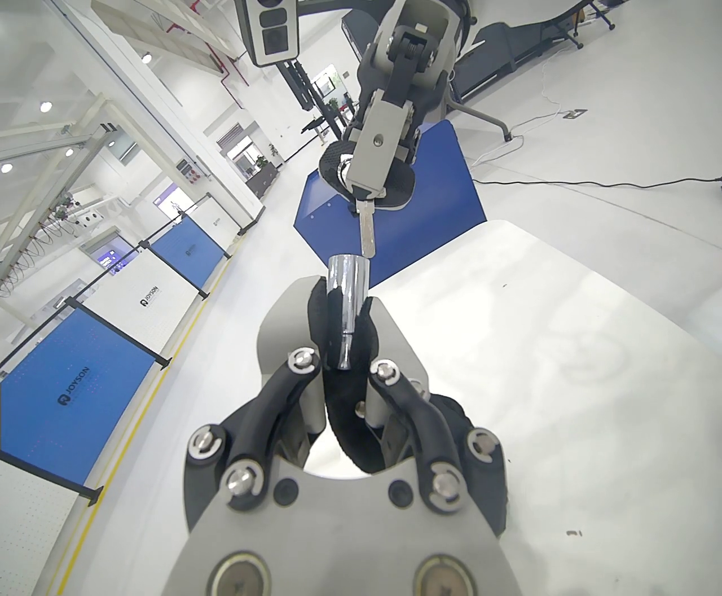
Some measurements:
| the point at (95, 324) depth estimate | 2.68 m. |
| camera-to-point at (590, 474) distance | 0.23 m. |
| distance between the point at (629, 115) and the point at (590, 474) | 2.33 m. |
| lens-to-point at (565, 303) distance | 0.36 m. |
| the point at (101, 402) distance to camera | 2.41 m. |
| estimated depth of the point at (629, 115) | 1.45 m. |
